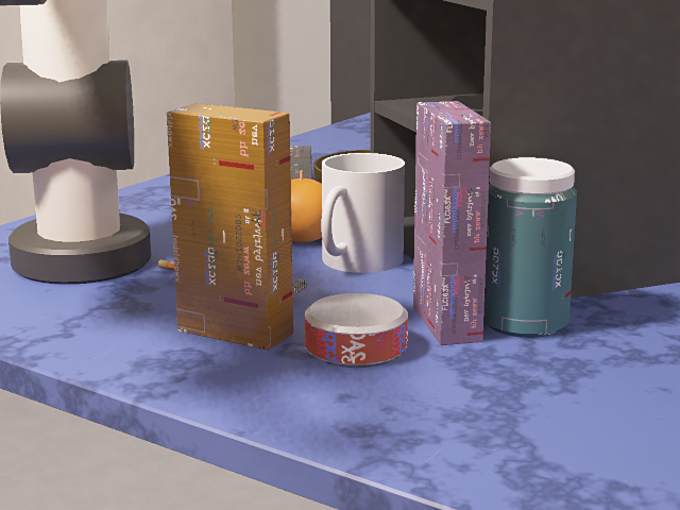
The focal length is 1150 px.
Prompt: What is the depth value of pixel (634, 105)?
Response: 1.030 m

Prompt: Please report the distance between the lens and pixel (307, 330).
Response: 0.936 m

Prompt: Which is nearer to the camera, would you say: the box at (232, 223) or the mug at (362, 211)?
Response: the box

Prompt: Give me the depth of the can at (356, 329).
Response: 0.909 m

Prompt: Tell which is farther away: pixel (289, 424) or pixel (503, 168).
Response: pixel (503, 168)

